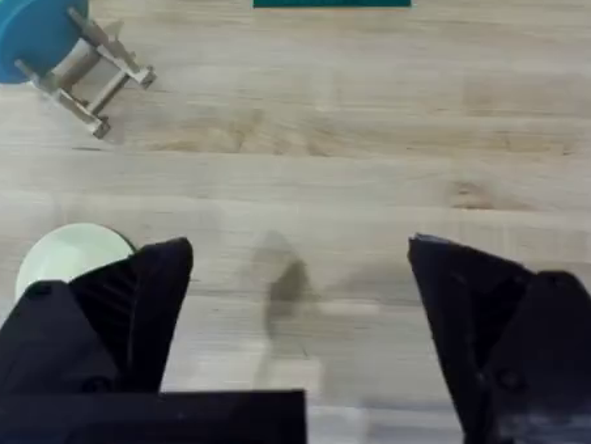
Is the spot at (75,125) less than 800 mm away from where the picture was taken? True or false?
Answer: true
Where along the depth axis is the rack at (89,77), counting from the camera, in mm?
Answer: approximately 479 mm
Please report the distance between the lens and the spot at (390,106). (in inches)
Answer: approximately 18.1 in
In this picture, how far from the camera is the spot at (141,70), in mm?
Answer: approximately 462 mm
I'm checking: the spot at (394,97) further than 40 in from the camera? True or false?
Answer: false
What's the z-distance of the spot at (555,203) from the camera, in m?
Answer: approximately 0.438 m
